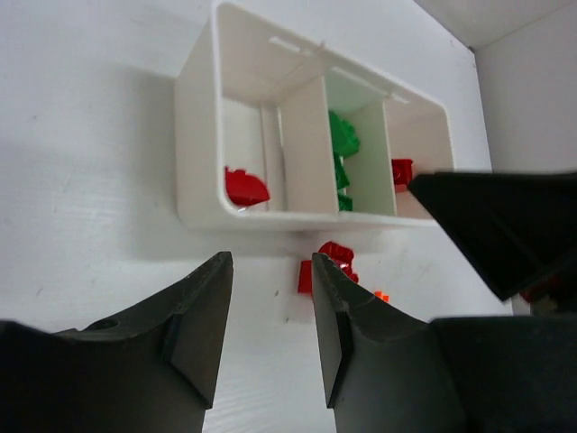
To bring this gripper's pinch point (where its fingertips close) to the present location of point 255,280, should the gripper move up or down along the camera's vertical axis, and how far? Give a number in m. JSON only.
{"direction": "down", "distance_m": 0.035}

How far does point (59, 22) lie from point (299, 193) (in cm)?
21.7

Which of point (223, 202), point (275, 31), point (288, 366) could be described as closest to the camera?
point (223, 202)

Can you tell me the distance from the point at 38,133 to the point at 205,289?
0.640 feet

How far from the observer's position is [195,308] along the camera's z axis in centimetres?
8.8

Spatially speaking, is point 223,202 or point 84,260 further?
point 84,260

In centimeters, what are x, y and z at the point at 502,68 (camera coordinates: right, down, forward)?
(46.0, -33.2, 75.6)

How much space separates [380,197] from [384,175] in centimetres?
2.2

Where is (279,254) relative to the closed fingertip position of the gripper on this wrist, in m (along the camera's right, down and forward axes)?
(-0.004, 0.014, 0.178)

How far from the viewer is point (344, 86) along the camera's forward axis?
321mm

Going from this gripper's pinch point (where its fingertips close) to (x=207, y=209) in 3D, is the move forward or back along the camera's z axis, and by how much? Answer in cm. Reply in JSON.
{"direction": "forward", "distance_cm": 6.5}

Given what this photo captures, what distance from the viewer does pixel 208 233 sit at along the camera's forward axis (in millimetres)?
284

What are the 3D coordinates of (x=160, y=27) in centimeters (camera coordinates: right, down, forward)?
(-10.7, -15.9, 28.6)

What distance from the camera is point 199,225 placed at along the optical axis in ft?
0.834

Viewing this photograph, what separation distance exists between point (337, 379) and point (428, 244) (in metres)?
0.457

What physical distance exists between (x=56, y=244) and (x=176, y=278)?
80 millimetres

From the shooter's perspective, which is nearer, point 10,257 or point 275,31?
point 10,257

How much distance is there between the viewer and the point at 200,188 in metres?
0.224

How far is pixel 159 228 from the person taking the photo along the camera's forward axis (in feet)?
0.852

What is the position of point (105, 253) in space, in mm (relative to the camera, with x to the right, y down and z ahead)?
(-123, 21, 234)

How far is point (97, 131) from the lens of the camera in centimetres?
24.3

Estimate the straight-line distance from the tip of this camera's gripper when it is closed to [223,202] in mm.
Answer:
60

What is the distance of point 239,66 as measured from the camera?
27.2 cm

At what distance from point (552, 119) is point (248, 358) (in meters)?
0.736

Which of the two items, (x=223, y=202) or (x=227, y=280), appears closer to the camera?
(x=227, y=280)

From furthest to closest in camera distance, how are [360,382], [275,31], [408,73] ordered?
[408,73] → [275,31] → [360,382]

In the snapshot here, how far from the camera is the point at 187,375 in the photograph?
81 millimetres
